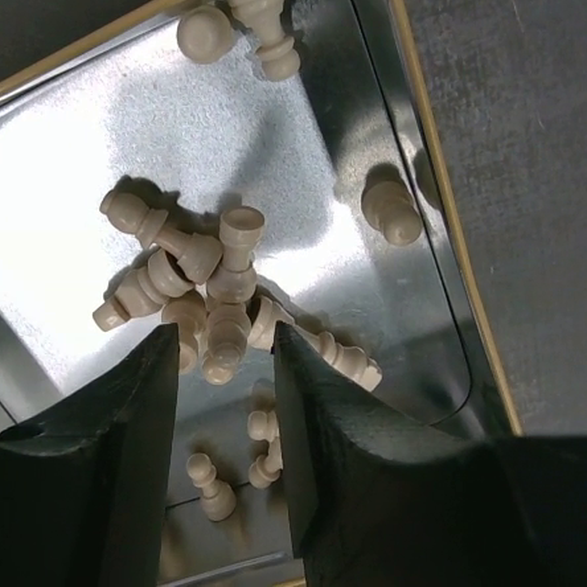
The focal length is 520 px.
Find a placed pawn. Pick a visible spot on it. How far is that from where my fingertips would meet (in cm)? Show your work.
Where the fingertips would meet: at (224, 337), depth: about 14.9 cm
Placed pawn: at (218, 501), depth: about 21.8 cm
Ahead = object depth - fingertip depth = 21.8 - 14.9 = 6.9 cm
Right of the fingertips: about -0.2 cm
Down from the fingertips: about 7.9 cm
Total distance = sqrt(ahead^2 + right^2 + down^2) = sqrt(6.9^2 + (-0.2)^2 + 7.9^2) = 10.5 cm
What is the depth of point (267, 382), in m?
0.207
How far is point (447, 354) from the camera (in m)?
0.199
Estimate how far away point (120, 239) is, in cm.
18.4
